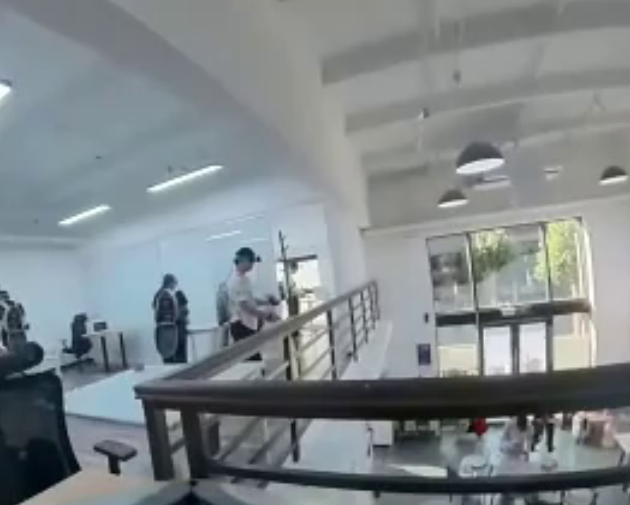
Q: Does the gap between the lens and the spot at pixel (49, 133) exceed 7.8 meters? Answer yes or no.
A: no
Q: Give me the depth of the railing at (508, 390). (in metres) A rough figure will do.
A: That's 0.7 meters.
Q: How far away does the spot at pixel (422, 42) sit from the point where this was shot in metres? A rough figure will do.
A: Close to 3.9 meters.
